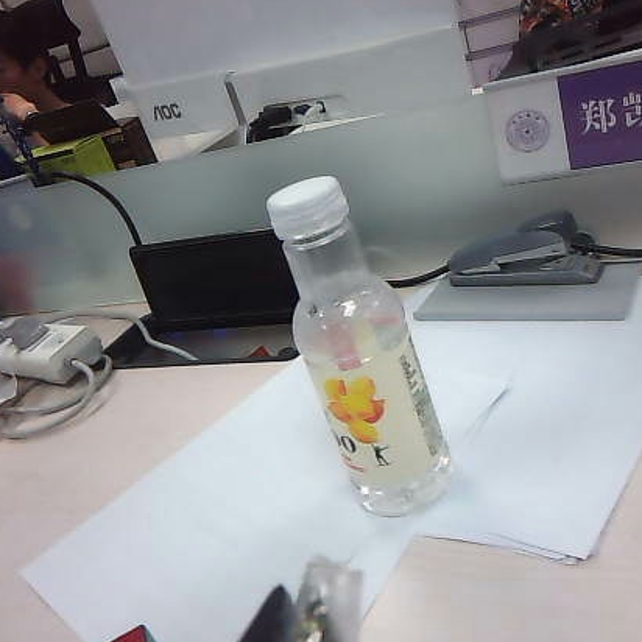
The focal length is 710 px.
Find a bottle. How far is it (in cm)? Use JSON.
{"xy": [348, 323], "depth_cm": 37.4}
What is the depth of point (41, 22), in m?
2.05
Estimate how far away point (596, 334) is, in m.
0.53
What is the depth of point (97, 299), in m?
0.91
